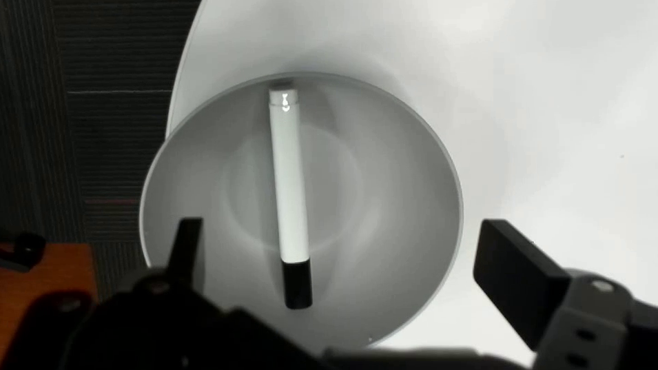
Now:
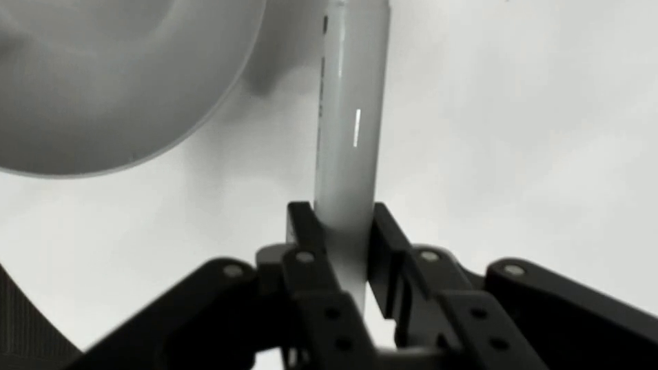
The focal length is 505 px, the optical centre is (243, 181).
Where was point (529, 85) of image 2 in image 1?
[650, 212]
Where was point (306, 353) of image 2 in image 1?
on the gripper
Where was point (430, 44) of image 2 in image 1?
[560, 197]
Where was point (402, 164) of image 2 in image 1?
hidden
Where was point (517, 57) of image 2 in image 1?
[635, 194]
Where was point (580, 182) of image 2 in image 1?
out of view
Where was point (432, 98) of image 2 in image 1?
[569, 234]
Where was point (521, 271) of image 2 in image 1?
on the gripper
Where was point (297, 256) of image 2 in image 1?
on the gripper
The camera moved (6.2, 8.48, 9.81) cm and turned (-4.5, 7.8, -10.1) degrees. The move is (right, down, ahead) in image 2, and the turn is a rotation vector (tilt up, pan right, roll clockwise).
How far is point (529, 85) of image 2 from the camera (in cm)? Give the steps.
Same point in image 1: (650, 212)
Lens distortion: small
With the camera's turn undone = (650, 212) rotated by (4.5, -7.8, 10.1) degrees = (538, 230)
Shift in y = 230 - 85 = 145 px
Pixels from centre = 230 - 181 = 49 px
Depth = (focal length · move down - pixels from centre · move ahead) / shift = (505 · 8.48 - 49 · 9.81) / 145 = (4282.4 - 480.69) / 145 = 3801.71 / 145 = 26.2 cm
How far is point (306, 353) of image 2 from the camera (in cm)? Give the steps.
Same point in image 1: it moves with the camera, so can't triangulate
Depth by eye ≈ 9.0 cm
